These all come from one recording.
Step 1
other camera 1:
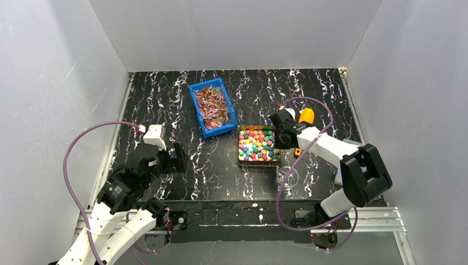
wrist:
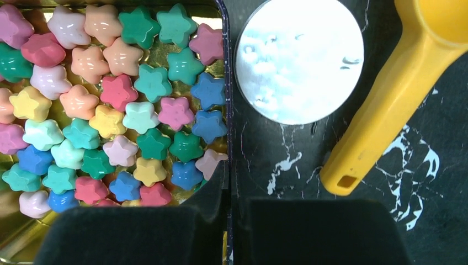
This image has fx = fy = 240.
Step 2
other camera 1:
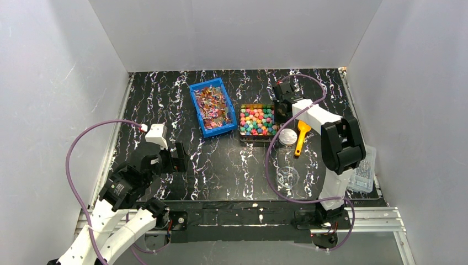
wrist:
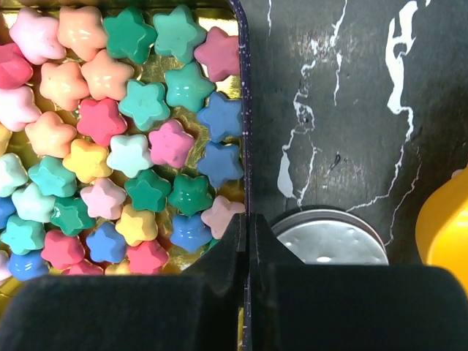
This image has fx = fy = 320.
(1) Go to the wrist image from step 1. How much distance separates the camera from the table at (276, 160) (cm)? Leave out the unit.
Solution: 18.9
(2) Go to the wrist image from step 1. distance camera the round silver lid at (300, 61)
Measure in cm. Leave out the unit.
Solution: 15.2
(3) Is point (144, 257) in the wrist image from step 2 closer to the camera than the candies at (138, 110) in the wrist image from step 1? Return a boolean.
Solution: False
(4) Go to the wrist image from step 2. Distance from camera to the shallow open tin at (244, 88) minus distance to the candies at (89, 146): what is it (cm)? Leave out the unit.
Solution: -4.3
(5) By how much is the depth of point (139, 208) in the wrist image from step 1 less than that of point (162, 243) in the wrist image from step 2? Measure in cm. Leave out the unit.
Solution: 15.5
